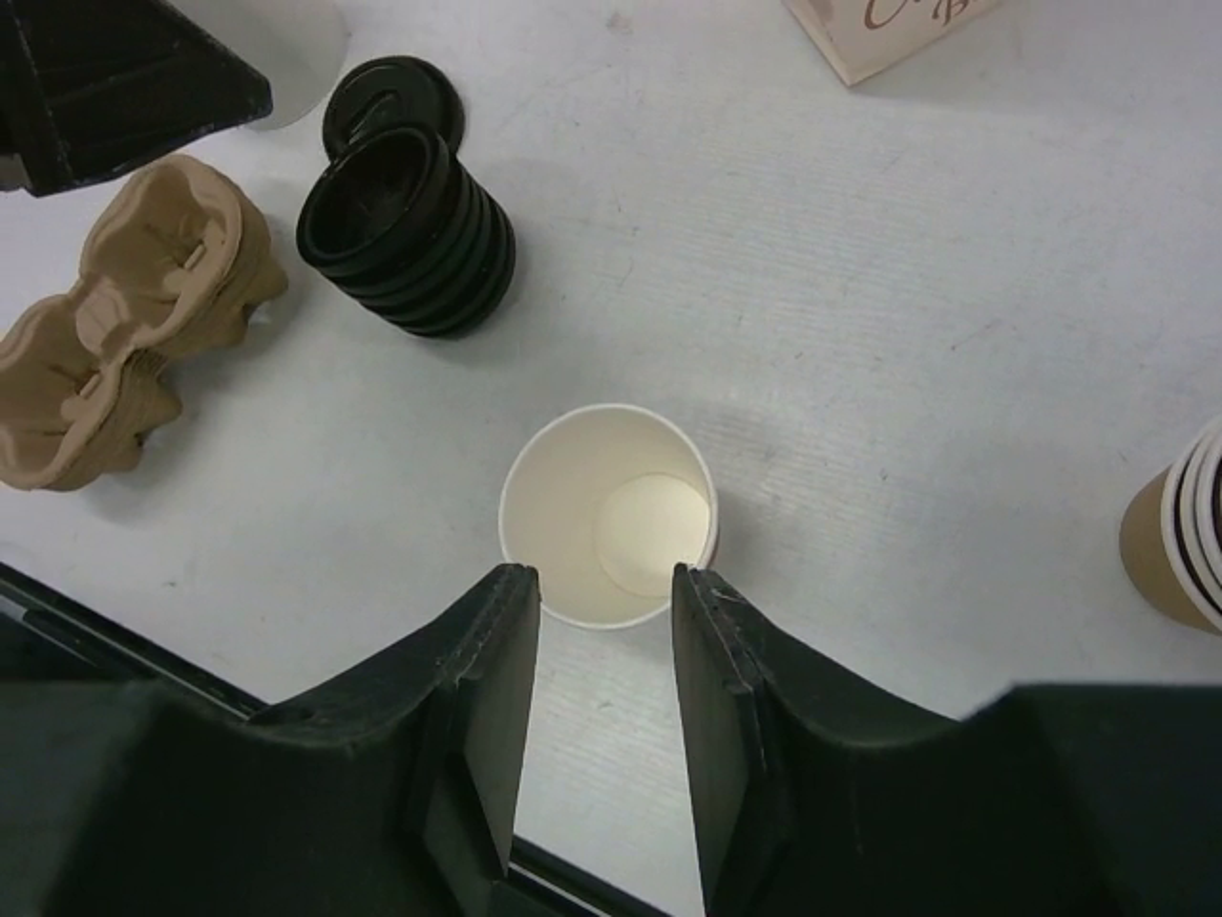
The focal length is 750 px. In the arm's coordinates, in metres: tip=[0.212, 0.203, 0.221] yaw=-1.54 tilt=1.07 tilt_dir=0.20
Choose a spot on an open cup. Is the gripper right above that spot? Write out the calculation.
Open cup: at (608, 518)
Where the gripper would land: (738, 574)
Offset right in the image ≈ -0.065 m
Offset up in the image ≈ 0.028 m
Image right, in the arm's axes = (cos(yaw), sin(yaw)) = (cos(-1.54), sin(-1.54)) = (0.031, -1.000)
Image up, in the arm's axes = (-sin(yaw), cos(yaw)) = (1.000, 0.031)
Move = offset right × image right + offset up × image up = -0.065 × (0.031, -1.000) + 0.028 × (1.000, 0.031) = (0.026, 0.066) m
New position = tip + move = (0.212, 0.203) + (0.026, 0.066) = (0.238, 0.269) m
Length of the move = √(0.026² + 0.066²) = 0.071 m
Lined up (within 0.02 m)? 0.071 ≥ 0.02, so no
